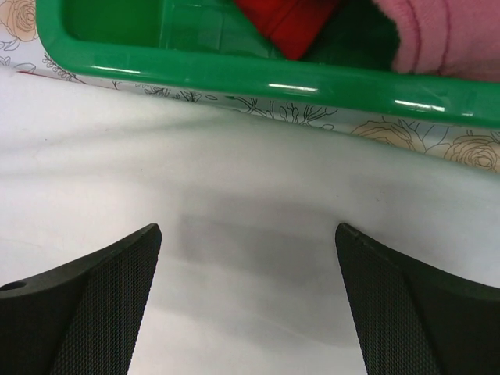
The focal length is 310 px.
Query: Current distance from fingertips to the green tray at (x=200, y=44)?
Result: Distance is 98 mm.
